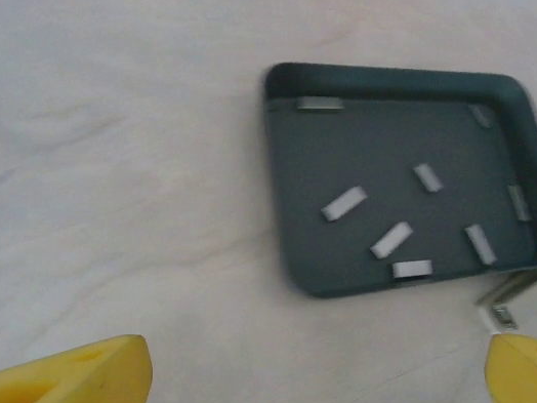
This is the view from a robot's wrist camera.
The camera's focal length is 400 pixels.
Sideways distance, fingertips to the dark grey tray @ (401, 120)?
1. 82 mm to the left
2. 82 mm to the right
2

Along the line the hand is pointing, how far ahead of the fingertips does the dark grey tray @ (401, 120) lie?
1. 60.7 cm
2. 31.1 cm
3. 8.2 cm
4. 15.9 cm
2

